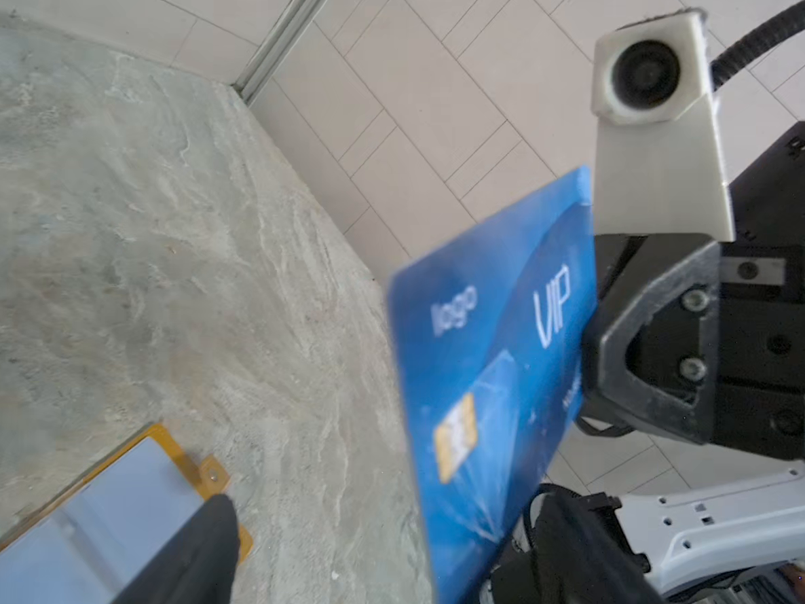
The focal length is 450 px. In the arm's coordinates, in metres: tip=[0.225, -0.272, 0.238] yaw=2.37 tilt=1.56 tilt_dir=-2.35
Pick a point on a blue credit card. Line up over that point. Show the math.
Blue credit card: at (492, 306)
Where the gripper would land: (381, 518)
Gap right in the image ≈ -0.016 m, ignoring height (the point only appears right of the landing spot because of the viewpoint)
Gap up in the image ≈ 0.004 m
Image right, in the arm's axes = (cos(yaw), sin(yaw)) = (cos(2.37), sin(2.37)) = (-0.717, 0.697)
Image up, in the arm's axes = (-sin(yaw), cos(yaw)) = (-0.697, -0.717)
Move = gap right × image right + gap up × image up = -0.016 × (-0.717, 0.697) + 0.004 × (-0.697, -0.717) = (0.009, -0.014) m
Goal = tip + move = (0.225, -0.272) + (0.009, -0.014) = (0.234, -0.286) m
Length of the move = √(0.009² + (-0.014)²) = 0.017 m
Lined up before moving (within 0.02 m)? 0.017 < 0.02, so yes
